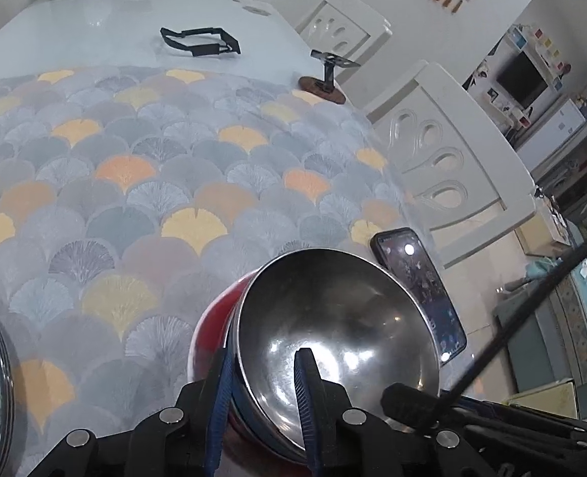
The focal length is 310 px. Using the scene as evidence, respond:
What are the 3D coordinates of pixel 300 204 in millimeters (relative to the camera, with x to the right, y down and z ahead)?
(7, -36, 322)

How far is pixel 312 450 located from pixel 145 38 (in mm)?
631

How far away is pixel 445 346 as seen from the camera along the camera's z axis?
0.29 meters

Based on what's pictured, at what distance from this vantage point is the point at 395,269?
0.32 m

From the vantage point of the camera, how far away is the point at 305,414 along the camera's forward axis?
0.263 ft

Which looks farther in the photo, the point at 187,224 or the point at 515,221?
the point at 515,221

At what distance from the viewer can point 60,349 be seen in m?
0.16

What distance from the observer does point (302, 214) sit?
0.32 metres

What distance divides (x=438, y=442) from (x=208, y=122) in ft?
1.20

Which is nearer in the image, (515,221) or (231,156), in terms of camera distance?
(231,156)

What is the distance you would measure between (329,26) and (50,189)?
0.85 metres

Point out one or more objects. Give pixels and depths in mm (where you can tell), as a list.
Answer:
- black strap (198, 41)
- red bowl (213, 324)
- lit phone (421, 289): 321 mm
- small stand (327, 77): 503 mm

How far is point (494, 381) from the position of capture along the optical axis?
1460 millimetres

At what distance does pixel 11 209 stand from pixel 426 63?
0.67m

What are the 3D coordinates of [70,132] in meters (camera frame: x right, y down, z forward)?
(-0.232, -0.124, 0.257)

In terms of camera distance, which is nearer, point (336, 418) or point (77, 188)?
point (336, 418)

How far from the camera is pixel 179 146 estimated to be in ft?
0.99

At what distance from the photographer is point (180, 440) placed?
0.06m
